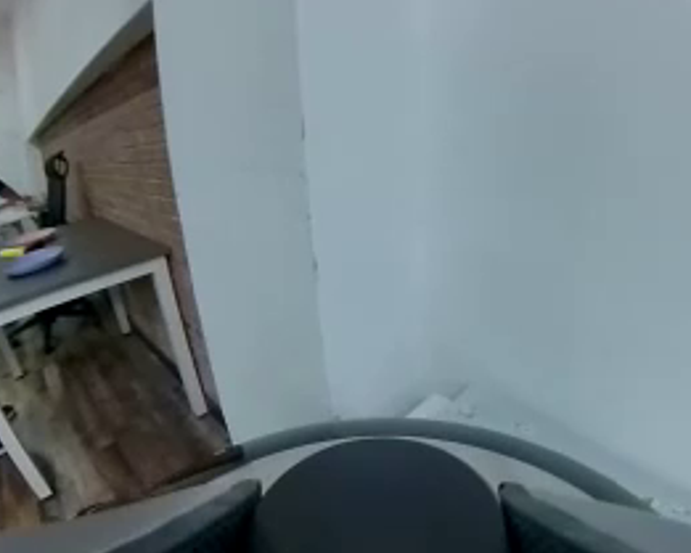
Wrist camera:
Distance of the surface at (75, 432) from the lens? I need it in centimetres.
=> 153.2
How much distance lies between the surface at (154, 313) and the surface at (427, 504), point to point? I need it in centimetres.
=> 188.3
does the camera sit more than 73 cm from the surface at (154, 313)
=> Yes
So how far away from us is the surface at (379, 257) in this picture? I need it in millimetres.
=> 488
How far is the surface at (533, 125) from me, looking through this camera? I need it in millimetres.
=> 392
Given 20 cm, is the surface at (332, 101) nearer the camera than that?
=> No
